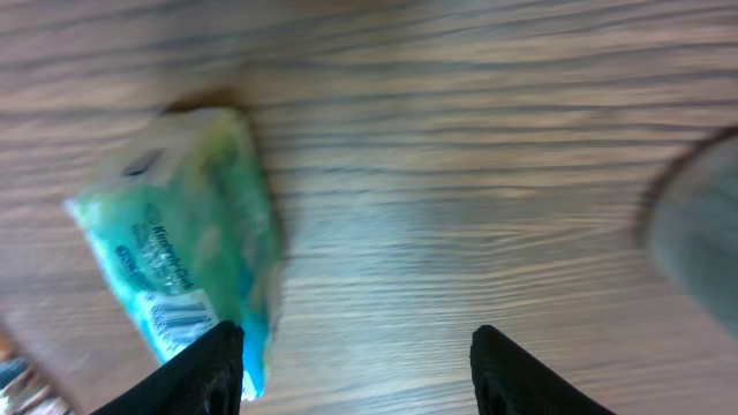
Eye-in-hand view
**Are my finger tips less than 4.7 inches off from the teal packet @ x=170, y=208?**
yes

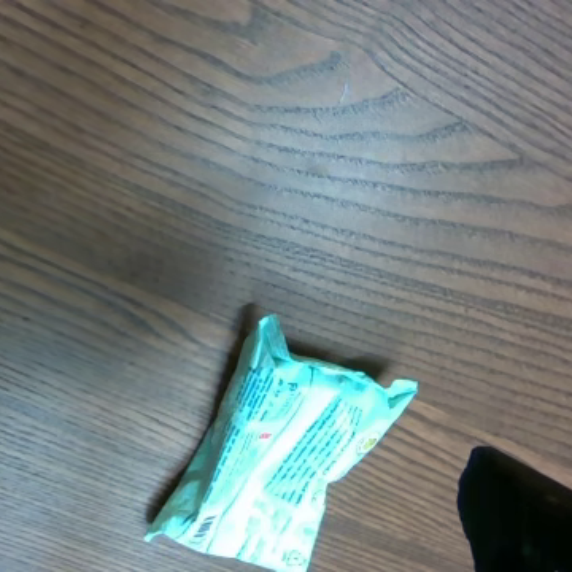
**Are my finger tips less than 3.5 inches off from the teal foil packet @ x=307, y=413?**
no

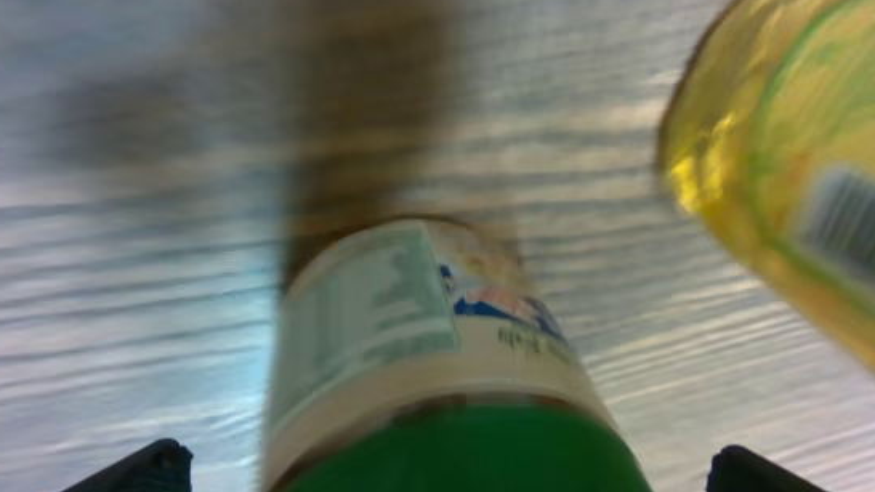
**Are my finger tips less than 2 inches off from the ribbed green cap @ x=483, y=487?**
yes

